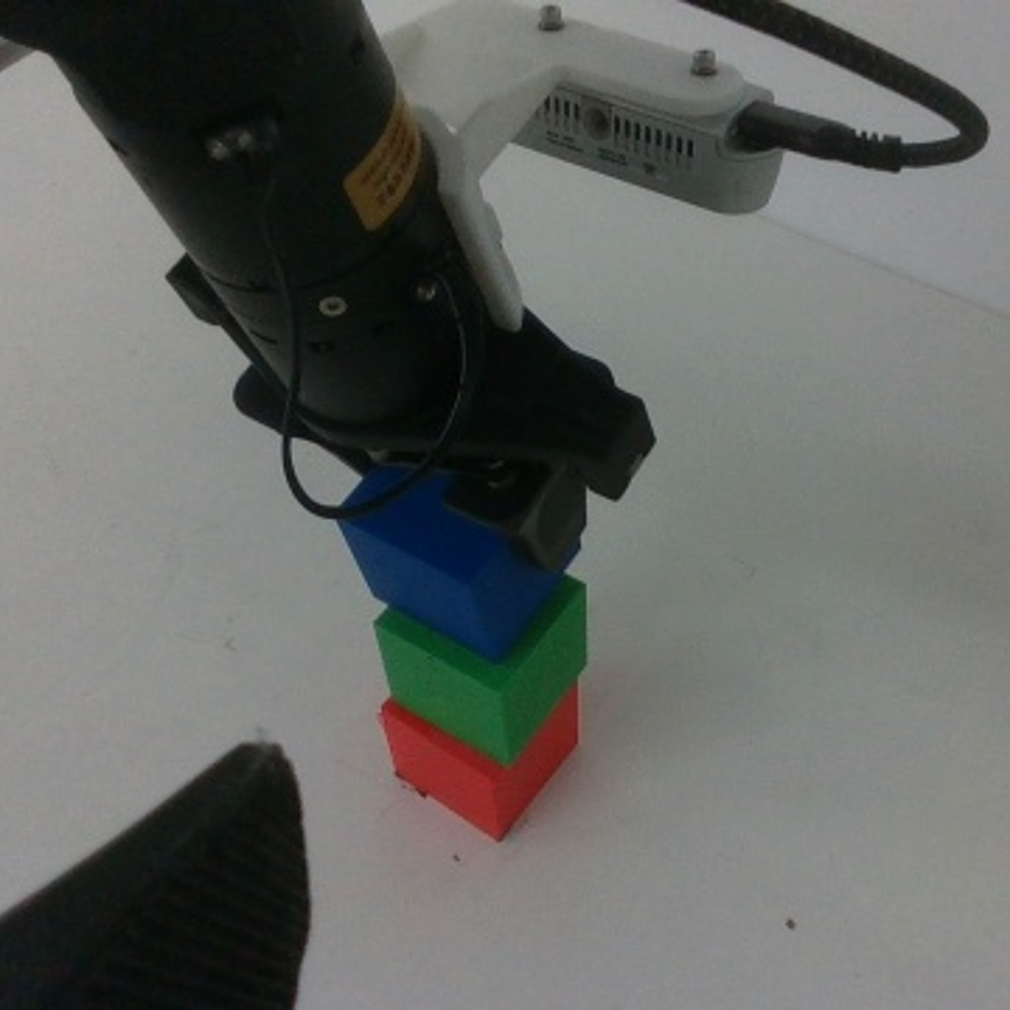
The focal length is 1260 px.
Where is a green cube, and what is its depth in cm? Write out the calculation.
Pixel: (483, 699)
Edges: (394, 697), (584, 661)
Span in pixels = √((584 − 394)² + (697 − 661)²) = 193 px
True span ≈ 6.6 cm
Depth = focal length × true span / span in pixels = 1260 × 6.6 / 193 = 43.1 cm
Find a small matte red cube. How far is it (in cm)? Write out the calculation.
Pixel: (489, 789)
Edges: (397, 772), (562, 759)
Span in pixels = √((562 − 397)² + (772 − 759)²) = 166 px
True span ≈ 6.0 cm
Depth = focal length × true span / span in pixels = 1260 × 6.0 / 166 = 45.5 cm
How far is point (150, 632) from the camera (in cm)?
51.2
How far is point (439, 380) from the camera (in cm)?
28.7
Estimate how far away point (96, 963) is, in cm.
7.9
